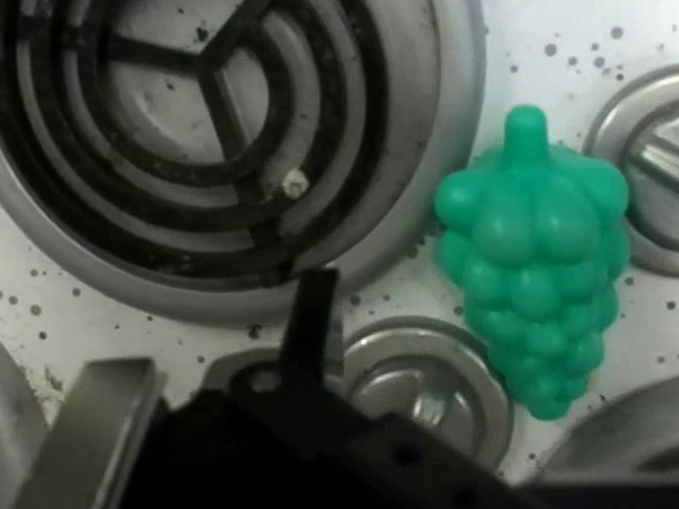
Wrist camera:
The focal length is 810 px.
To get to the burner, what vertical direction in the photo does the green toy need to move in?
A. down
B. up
B. up
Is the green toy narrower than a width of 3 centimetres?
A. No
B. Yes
A. No
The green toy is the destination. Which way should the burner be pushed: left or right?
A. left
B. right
B. right
